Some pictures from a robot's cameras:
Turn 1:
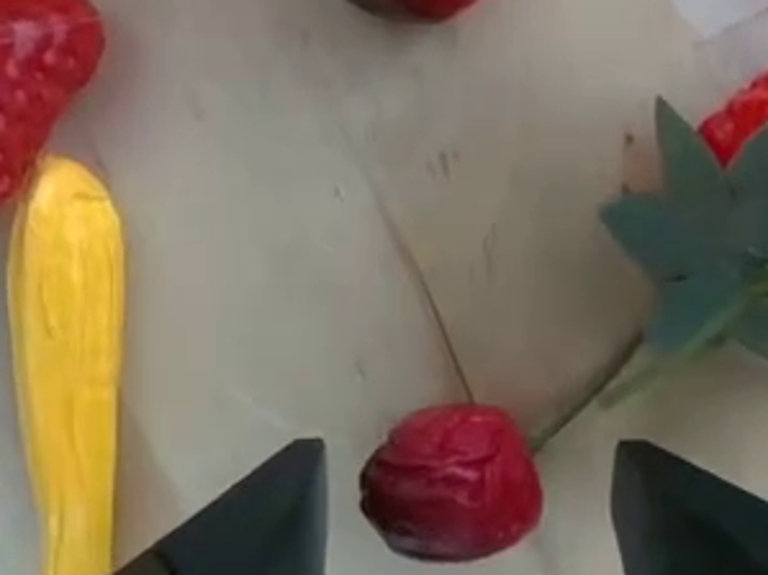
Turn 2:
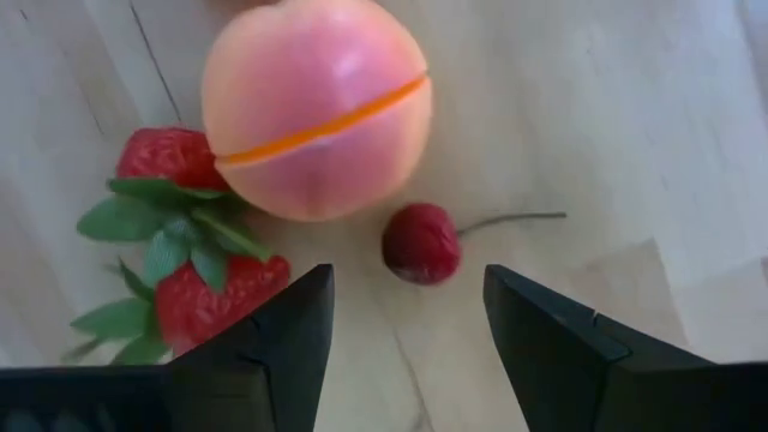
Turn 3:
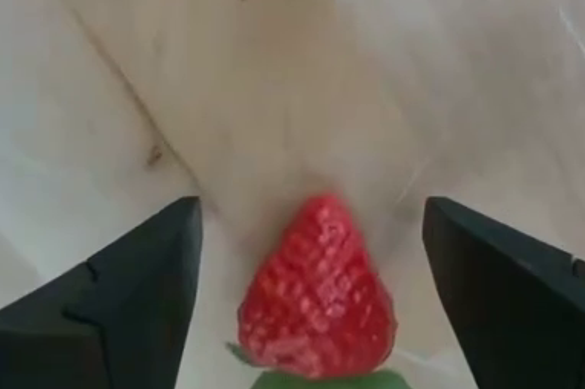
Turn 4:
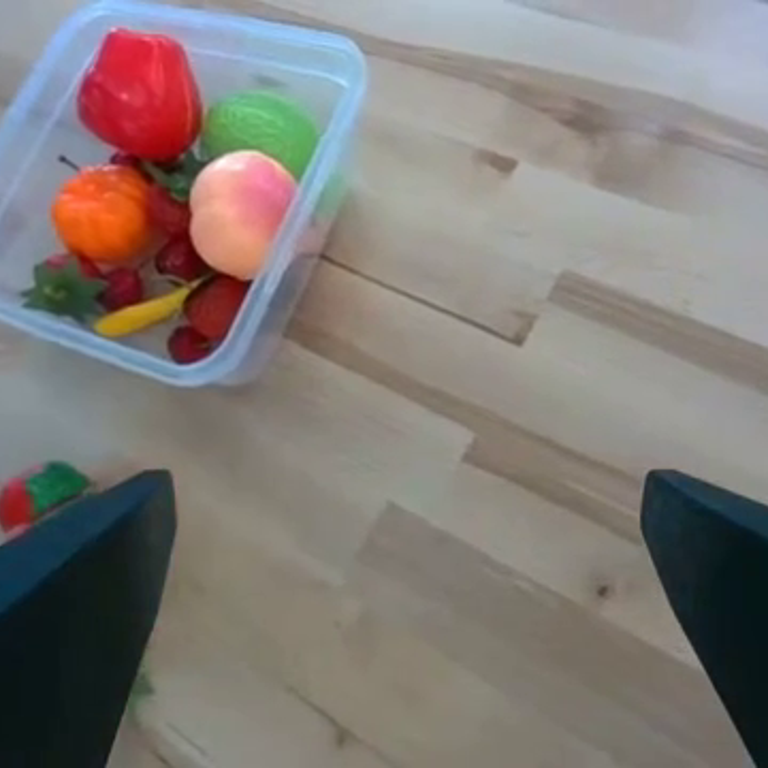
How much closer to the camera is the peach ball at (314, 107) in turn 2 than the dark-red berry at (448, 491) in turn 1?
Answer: 2.5 centimeters.
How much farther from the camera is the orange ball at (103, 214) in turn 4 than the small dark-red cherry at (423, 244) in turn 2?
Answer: 22.7 centimeters.
